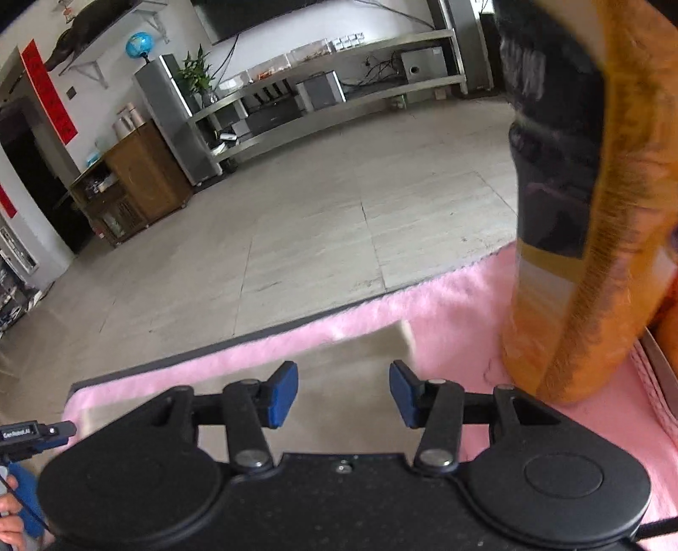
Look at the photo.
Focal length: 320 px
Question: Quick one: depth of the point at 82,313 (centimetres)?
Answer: About 143.6 centimetres.

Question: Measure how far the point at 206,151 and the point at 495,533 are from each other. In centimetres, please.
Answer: About 213.1 centimetres apart.

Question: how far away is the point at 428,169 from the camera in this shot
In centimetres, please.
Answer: It's 115.5 centimetres away.

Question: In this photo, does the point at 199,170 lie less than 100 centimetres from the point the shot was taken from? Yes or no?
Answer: no

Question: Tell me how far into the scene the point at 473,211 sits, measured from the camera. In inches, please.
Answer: Looks like 35.3 inches.

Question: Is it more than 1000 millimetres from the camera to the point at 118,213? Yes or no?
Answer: yes

